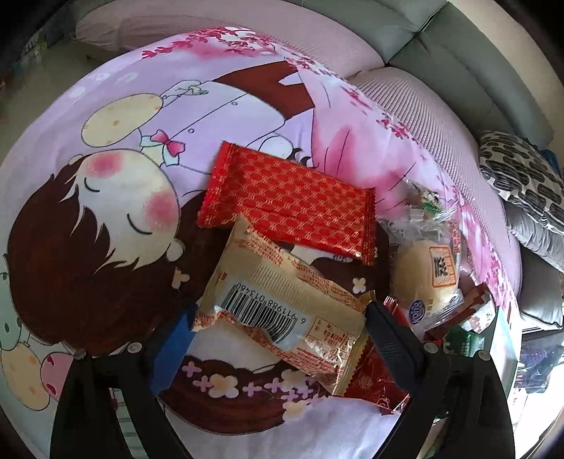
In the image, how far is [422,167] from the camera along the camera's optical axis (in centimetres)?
22.2

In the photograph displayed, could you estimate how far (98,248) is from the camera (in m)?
0.094

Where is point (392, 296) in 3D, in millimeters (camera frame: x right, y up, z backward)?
(84, -40, -145)

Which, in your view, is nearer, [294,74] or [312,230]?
[312,230]

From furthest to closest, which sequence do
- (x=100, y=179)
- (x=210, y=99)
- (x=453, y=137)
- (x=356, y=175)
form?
(x=453, y=137)
(x=356, y=175)
(x=210, y=99)
(x=100, y=179)

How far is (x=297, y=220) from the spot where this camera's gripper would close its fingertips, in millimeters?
50

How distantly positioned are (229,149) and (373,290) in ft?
0.463

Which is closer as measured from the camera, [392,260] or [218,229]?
[218,229]

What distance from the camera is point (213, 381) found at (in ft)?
0.325

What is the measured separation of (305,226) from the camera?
5.28 inches

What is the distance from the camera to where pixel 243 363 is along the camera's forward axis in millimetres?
108

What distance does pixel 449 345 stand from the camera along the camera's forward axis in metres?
0.140

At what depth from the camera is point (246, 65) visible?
168mm

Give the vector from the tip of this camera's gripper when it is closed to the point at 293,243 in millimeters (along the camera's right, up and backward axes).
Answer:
(8, 35, -5)

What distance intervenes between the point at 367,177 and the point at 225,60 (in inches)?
7.48

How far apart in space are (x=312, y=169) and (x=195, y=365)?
0.146 metres

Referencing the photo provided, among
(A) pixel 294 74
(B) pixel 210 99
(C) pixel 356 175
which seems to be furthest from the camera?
(A) pixel 294 74

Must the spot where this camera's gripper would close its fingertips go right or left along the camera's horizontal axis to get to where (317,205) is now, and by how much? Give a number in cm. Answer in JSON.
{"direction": "right", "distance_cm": 2.4}

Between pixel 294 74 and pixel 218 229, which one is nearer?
pixel 218 229

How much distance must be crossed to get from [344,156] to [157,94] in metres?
0.168

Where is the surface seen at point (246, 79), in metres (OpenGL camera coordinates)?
(-0.033, 0.153, -0.158)

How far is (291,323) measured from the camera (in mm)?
96

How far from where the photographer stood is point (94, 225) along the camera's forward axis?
95mm

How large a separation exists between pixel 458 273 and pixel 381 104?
298 millimetres

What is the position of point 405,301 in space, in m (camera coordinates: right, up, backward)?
(0.087, -0.040, -0.129)

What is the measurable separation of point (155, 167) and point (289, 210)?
0.300 ft

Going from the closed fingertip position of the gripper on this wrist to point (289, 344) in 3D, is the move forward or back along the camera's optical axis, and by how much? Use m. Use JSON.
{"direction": "back", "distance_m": 0.034}
